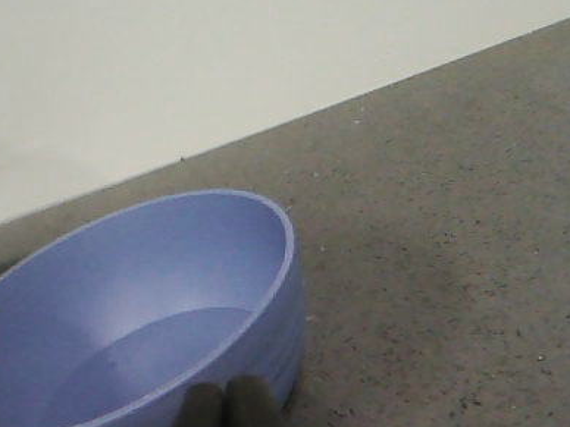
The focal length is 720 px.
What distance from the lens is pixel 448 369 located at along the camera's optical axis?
28.0 centimetres

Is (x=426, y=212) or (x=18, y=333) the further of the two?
(x=426, y=212)

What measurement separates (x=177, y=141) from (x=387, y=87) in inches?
6.79

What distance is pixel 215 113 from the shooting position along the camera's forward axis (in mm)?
582

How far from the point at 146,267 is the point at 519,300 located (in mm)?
166

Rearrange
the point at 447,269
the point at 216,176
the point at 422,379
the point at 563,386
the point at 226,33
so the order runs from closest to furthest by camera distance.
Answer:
the point at 563,386, the point at 422,379, the point at 447,269, the point at 216,176, the point at 226,33

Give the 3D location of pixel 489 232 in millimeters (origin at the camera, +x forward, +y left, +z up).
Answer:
(352, -97, -9)

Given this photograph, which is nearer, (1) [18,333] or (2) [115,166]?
(1) [18,333]

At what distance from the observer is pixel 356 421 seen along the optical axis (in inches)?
10.65

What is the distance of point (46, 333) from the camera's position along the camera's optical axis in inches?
12.41

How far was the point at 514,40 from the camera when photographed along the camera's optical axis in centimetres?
55.4

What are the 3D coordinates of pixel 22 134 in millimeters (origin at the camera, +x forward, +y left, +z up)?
(571, 212, 64)

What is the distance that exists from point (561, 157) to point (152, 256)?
219 mm

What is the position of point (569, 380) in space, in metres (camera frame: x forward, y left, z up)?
(0.259, -0.098, -0.058)

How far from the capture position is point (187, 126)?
0.584 m

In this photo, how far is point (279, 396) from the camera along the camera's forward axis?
244mm

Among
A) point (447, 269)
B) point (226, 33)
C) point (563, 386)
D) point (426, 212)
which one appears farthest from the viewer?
point (226, 33)

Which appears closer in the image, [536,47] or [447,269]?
[447,269]

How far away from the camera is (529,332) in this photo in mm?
285

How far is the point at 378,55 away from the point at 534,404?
37.6cm

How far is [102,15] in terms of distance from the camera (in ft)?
1.770

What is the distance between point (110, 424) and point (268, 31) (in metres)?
0.414

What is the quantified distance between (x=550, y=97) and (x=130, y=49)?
301mm
